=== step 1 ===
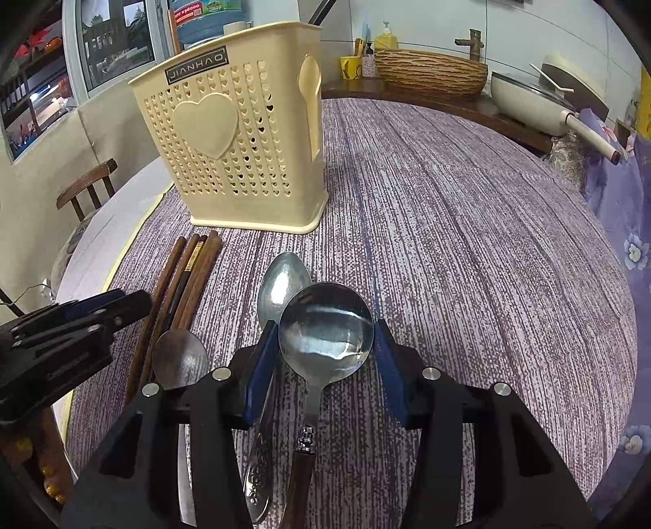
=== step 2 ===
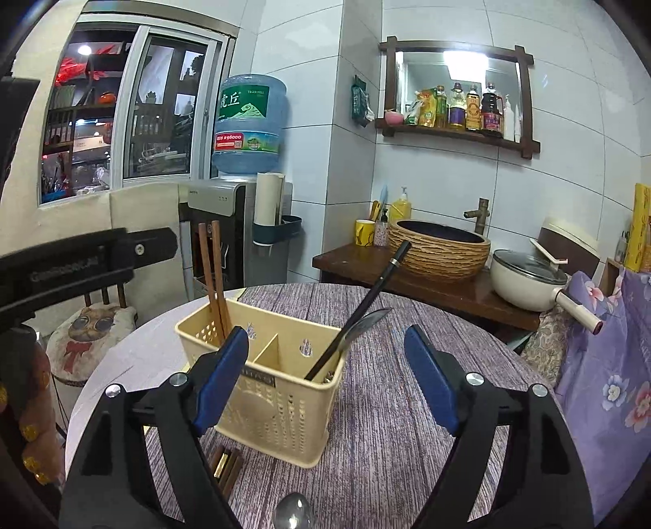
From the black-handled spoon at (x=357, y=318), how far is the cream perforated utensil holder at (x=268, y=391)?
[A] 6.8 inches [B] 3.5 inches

B

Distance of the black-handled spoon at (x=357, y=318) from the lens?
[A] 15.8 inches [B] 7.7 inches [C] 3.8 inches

B

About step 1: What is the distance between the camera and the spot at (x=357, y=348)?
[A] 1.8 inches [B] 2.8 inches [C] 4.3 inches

C

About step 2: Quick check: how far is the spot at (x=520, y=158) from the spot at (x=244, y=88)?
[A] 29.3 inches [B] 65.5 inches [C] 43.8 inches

C

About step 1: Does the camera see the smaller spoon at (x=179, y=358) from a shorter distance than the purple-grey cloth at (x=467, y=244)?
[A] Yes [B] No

A

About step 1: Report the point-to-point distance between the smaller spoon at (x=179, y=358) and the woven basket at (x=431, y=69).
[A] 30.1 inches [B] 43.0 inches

A

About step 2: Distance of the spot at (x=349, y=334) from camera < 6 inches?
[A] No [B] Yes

A

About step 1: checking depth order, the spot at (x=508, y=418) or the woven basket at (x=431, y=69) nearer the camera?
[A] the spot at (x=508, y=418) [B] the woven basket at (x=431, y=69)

A

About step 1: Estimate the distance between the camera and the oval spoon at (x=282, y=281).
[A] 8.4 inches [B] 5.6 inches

B

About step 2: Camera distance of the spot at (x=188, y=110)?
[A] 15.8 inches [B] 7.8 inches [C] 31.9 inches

C

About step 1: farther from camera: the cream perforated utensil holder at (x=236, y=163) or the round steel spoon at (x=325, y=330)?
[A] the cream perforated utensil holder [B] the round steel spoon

A

